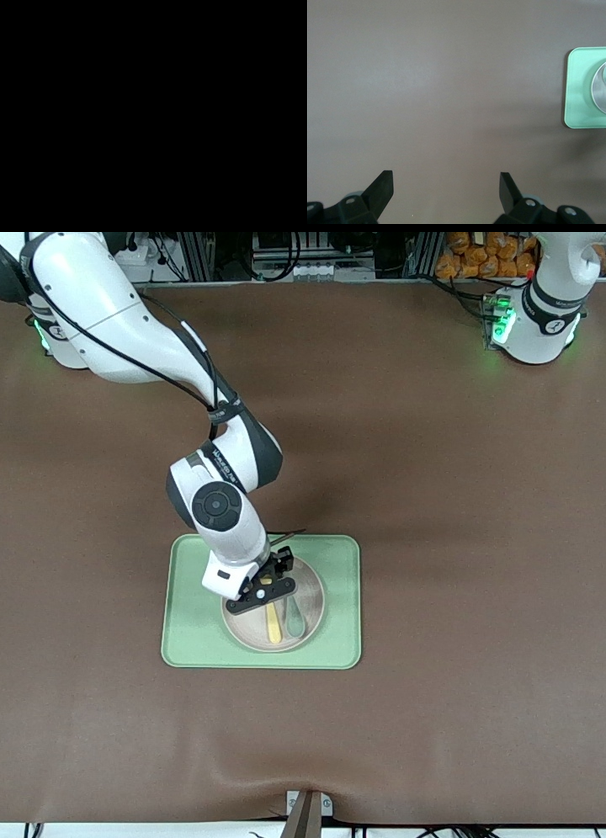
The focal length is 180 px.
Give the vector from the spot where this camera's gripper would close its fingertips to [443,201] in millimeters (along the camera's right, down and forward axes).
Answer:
(-41, 261, 503)

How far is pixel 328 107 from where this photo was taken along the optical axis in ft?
2.07

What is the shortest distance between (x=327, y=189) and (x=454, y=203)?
476 mm

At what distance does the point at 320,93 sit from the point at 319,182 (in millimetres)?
330

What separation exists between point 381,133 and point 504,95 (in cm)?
44.7

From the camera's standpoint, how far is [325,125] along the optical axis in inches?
25.19

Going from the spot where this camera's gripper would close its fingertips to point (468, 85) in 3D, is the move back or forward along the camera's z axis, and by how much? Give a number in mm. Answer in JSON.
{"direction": "forward", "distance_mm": 446}

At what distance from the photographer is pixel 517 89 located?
1.996 feet

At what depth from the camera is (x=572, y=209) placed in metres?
0.10

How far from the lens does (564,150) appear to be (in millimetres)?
632

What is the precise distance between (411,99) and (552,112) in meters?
0.48

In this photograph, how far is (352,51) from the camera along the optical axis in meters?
0.60

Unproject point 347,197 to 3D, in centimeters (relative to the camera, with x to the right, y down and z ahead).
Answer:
(-6.7, 5.1, 10.9)

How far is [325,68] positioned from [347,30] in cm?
15.2

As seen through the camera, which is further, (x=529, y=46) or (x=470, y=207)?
(x=470, y=207)

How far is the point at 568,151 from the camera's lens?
63.2cm

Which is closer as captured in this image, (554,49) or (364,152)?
(554,49)

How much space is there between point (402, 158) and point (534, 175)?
476 mm

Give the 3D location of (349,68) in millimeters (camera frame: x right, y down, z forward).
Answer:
(-368, -156, 611)

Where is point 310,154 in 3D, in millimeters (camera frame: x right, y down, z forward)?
(-538, 147, 655)

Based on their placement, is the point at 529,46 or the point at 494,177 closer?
the point at 529,46

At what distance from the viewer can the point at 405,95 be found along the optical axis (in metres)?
0.62

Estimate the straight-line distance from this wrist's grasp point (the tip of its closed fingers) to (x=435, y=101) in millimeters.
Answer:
473

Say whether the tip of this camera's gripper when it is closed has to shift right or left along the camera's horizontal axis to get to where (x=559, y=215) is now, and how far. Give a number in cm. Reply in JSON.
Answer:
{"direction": "right", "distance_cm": 6.5}

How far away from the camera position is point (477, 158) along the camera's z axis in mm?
642
